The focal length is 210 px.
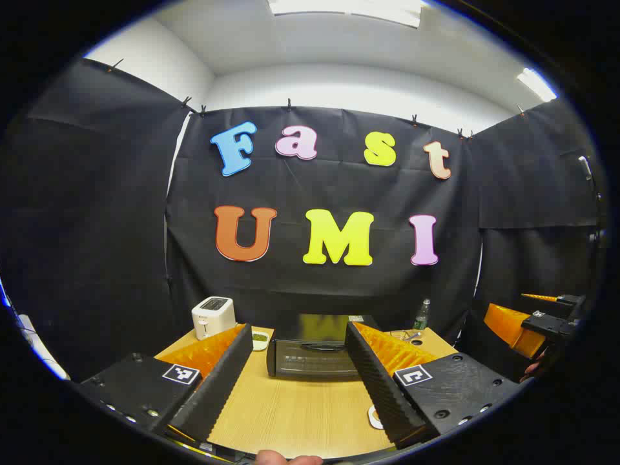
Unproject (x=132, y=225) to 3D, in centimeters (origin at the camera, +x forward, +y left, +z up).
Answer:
(62.9, 74.3, 4.3)

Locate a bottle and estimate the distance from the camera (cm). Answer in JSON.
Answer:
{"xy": [422, 315], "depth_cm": 66.0}

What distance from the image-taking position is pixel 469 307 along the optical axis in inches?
31.45

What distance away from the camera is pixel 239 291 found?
0.874 m

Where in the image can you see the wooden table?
(294, 413)

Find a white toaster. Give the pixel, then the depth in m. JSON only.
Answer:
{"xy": [212, 316], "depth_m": 0.578}

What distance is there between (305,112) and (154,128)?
0.817 meters

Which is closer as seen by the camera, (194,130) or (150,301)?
(150,301)

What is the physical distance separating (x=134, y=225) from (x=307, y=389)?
93.1 cm

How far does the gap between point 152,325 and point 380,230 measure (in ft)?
3.980

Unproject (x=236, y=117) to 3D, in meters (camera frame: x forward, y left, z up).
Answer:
(0.942, 0.410, 0.737)

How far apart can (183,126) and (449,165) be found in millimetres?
1508

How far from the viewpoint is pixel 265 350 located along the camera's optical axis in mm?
598

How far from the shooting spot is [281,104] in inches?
38.76

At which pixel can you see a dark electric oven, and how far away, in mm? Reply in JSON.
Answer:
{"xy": [314, 358], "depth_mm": 433}

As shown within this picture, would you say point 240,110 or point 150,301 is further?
point 240,110

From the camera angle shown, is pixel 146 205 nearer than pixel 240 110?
Yes

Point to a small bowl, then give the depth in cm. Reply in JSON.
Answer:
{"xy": [259, 339], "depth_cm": 65.2}

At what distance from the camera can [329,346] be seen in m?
0.418

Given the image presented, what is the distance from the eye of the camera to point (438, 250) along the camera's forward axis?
0.916 meters

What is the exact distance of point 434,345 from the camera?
56.8 cm

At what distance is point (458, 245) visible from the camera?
86.9cm
